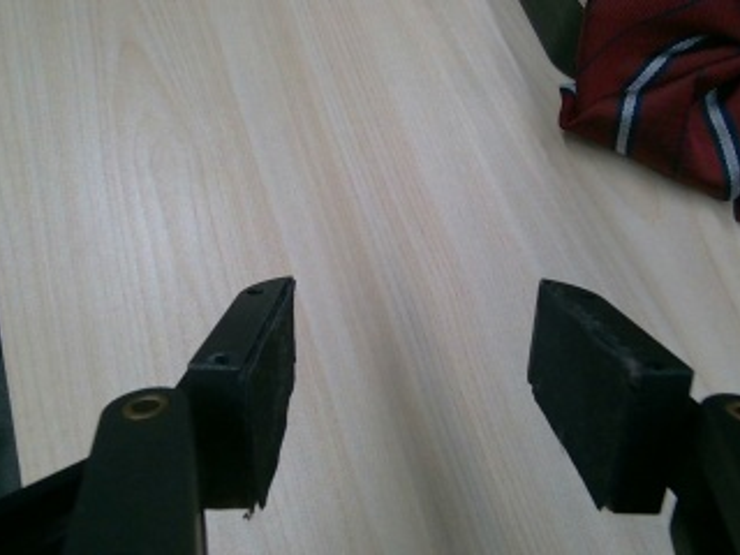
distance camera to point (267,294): 9.6 cm
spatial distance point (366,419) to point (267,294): 8.4 cm
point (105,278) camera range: 18.1 cm
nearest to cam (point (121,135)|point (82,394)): Point (82,394)
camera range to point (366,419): 16.6 cm
